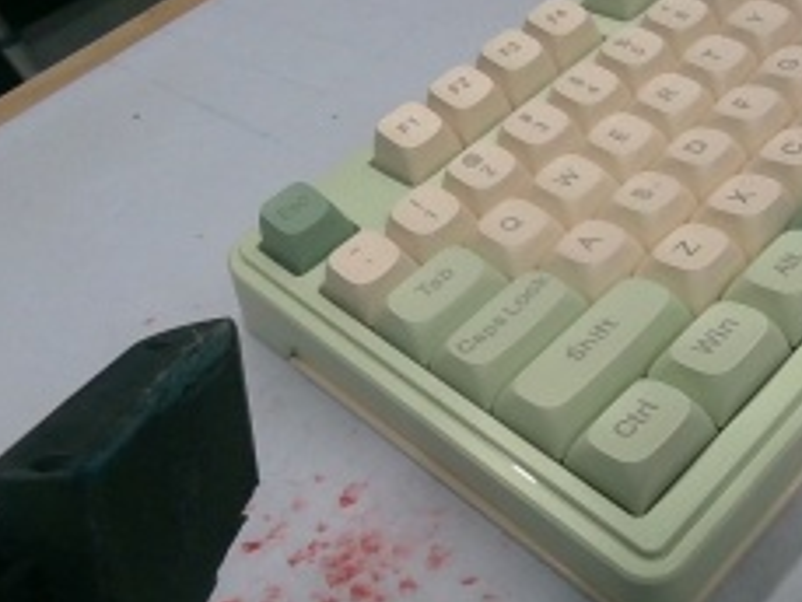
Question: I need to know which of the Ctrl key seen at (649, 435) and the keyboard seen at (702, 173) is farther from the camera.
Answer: keyboard

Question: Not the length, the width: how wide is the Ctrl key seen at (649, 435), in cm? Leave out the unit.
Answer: 2.1

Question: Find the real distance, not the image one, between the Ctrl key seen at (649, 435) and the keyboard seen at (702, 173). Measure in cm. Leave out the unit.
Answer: 7.2

